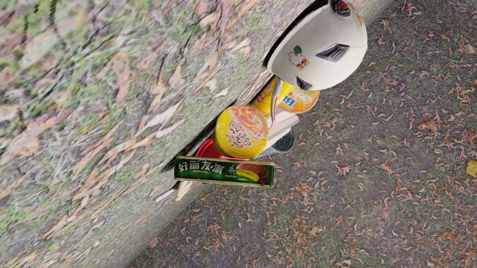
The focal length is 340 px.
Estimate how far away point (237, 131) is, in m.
0.832
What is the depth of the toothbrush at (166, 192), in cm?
118.4
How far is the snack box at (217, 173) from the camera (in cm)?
85.7
